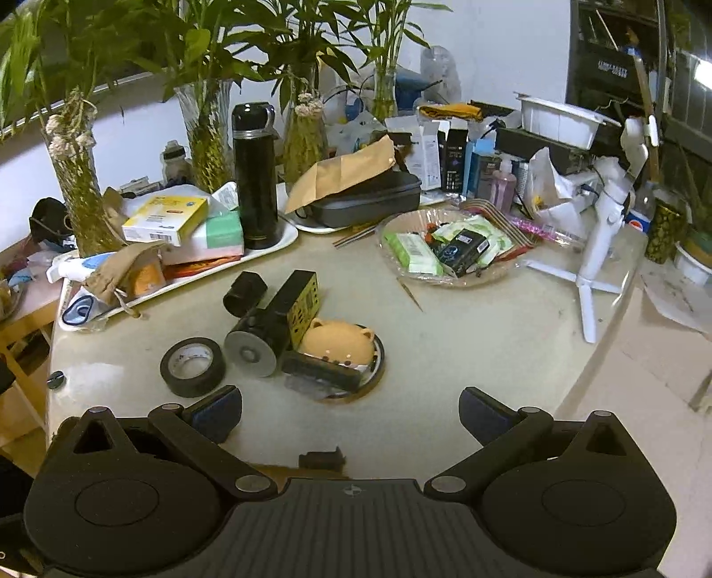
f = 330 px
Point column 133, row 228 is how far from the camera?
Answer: Roughly 41.2 centimeters
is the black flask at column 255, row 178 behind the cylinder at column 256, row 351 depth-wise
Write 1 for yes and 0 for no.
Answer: 1
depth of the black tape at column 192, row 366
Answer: Roughly 34.0 centimeters
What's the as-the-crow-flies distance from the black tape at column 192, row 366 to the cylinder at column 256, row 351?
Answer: Roughly 9.5 centimeters
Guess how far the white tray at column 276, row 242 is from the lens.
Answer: Roughly 54.7 centimeters
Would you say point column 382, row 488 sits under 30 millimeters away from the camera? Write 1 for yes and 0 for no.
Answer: 0
